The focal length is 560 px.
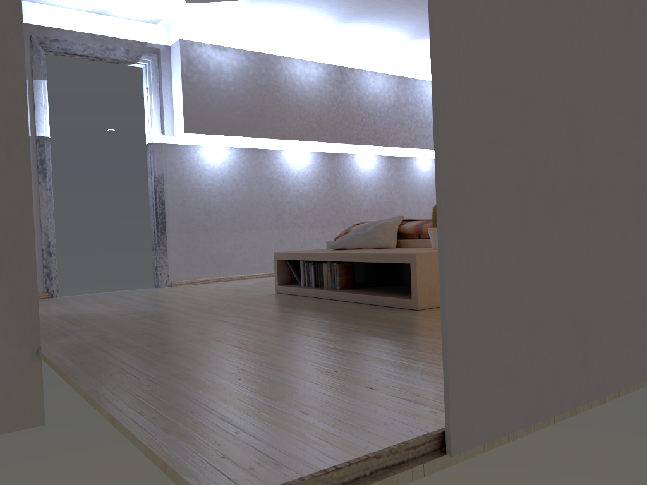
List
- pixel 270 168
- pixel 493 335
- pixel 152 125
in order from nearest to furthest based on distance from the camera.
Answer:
pixel 493 335
pixel 152 125
pixel 270 168

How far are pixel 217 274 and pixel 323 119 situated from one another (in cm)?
196

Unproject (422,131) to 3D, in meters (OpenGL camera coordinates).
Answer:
(1.18, 1.33, -6.70)

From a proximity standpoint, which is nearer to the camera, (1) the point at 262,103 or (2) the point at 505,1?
(2) the point at 505,1

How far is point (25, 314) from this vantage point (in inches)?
92.7

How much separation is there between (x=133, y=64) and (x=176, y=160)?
92 cm

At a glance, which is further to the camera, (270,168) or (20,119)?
(270,168)

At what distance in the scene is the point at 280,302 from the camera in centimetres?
360

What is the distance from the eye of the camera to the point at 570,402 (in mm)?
1313

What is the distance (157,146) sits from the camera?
5.06 meters

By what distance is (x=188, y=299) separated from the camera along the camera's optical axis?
402cm

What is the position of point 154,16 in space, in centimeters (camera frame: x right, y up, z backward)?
(-147, 197, -489)

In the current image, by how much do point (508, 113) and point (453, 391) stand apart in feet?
1.93

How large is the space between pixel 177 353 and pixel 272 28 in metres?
3.98

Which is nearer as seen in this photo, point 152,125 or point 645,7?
point 645,7

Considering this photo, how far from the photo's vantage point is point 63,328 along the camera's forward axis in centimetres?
293

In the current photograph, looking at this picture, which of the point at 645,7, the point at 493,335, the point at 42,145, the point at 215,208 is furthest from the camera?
the point at 215,208

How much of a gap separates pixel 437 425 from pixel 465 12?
0.88 metres

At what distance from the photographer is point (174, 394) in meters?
1.60

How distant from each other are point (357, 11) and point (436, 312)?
3192 millimetres

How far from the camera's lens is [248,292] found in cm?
435

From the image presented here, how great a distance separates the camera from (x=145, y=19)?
4948mm

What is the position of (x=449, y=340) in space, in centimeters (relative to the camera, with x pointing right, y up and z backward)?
(24, -19, -108)
